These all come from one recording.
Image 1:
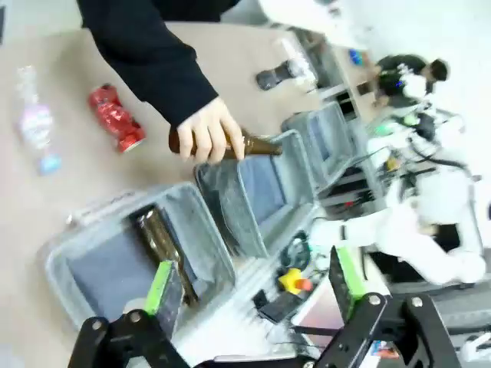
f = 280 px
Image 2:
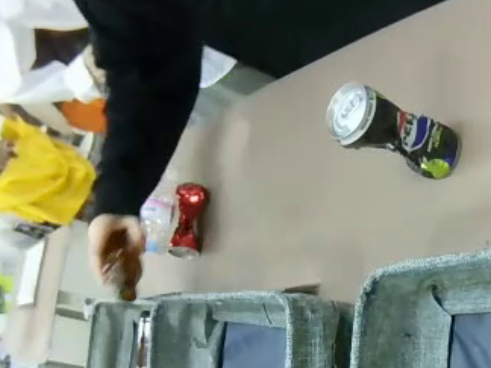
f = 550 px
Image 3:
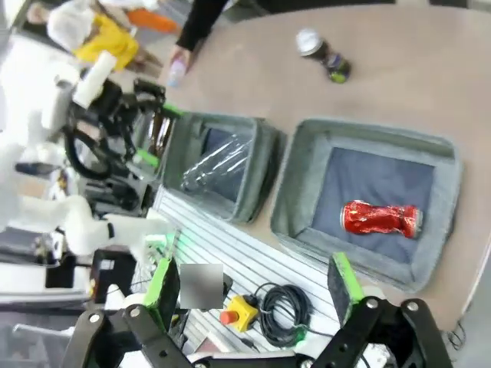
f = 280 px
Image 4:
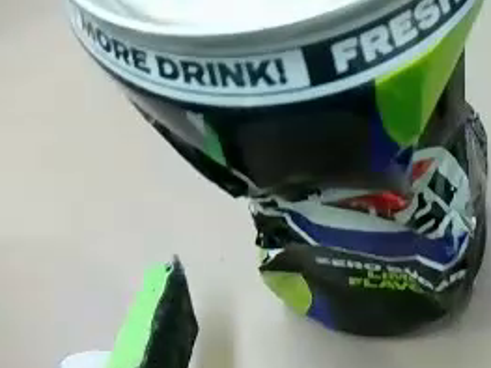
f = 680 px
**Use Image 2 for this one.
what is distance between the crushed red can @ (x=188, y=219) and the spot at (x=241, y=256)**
15.6cm

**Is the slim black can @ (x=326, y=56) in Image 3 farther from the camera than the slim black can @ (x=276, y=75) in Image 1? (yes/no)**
no

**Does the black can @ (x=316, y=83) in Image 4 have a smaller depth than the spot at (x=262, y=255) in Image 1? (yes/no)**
yes

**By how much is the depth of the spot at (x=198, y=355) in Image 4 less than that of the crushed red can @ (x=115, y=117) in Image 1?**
23.3cm

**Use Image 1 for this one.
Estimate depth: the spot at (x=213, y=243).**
49.9cm

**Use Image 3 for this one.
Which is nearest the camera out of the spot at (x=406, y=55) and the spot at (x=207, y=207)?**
the spot at (x=406, y=55)

